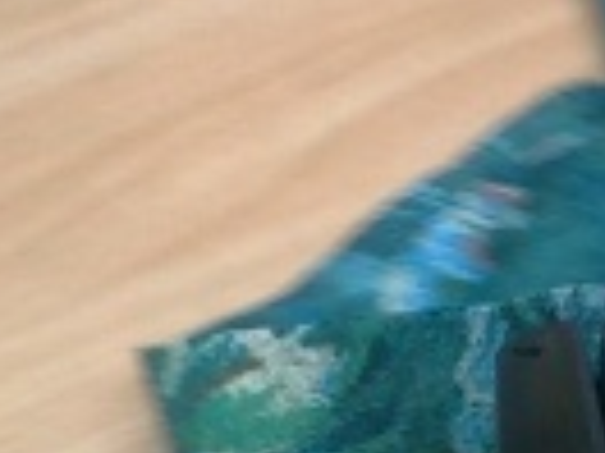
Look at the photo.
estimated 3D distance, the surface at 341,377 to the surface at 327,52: 88 millimetres
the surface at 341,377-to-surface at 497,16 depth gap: 62 millimetres
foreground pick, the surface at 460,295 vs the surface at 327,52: the surface at 460,295
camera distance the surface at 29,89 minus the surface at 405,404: 72 millimetres
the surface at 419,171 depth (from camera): 201 millimetres
